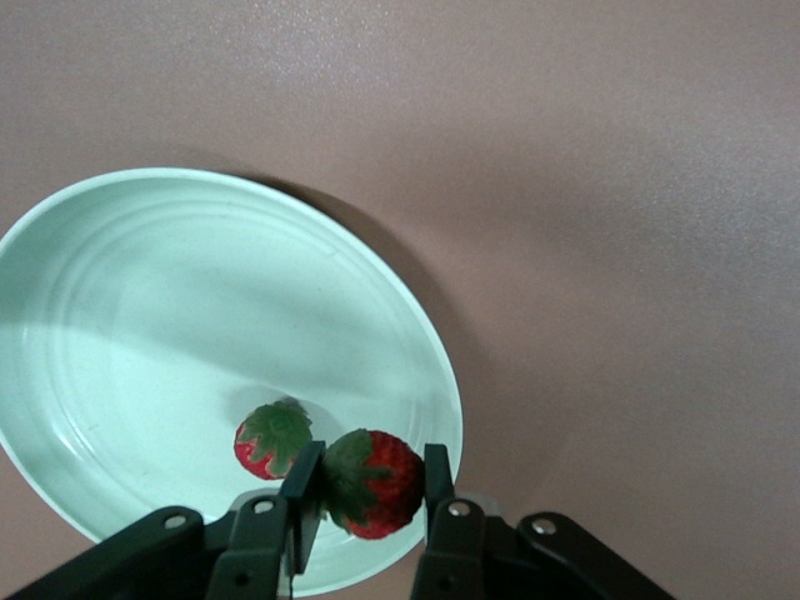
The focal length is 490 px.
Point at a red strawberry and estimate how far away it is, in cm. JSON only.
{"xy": [373, 471], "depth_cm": 13.7}
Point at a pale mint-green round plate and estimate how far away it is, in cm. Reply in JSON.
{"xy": [173, 299], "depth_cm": 19.9}
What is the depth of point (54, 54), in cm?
17.1
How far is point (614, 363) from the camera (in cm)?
19.5
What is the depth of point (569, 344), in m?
0.193
